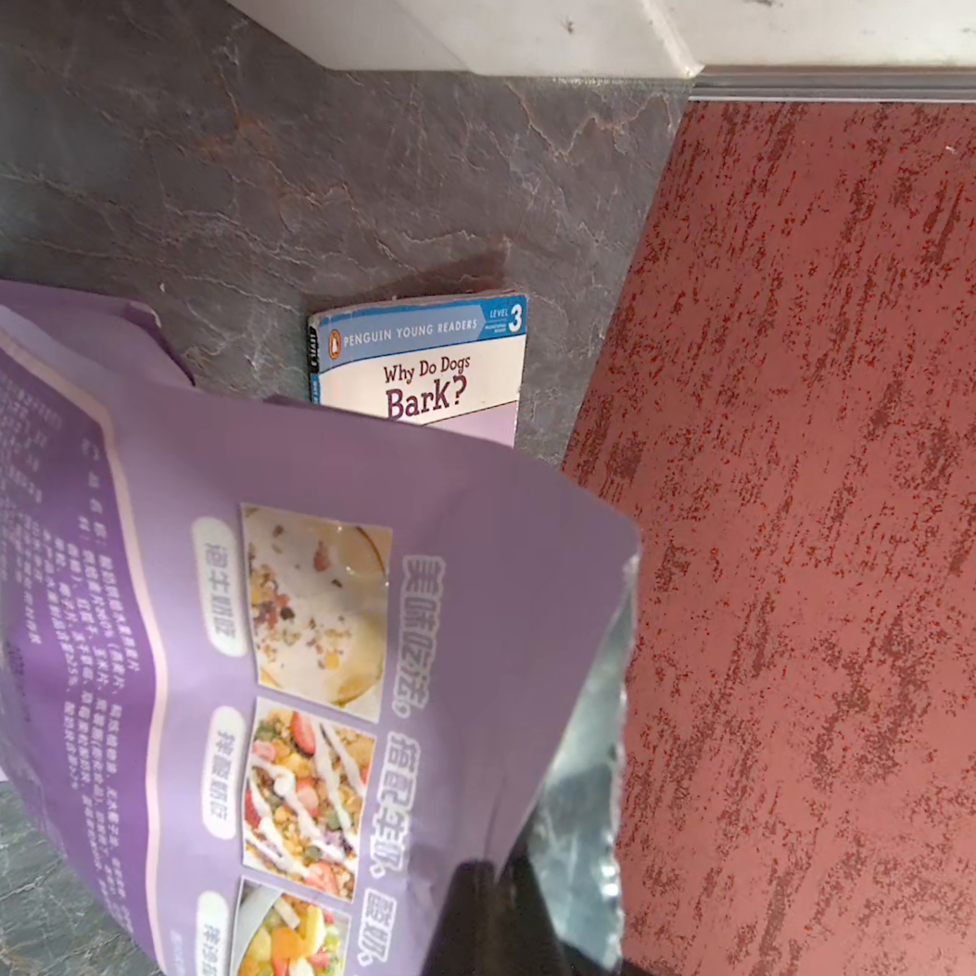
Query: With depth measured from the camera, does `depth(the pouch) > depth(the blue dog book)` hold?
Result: no
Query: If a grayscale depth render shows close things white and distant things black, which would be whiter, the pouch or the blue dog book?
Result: the pouch
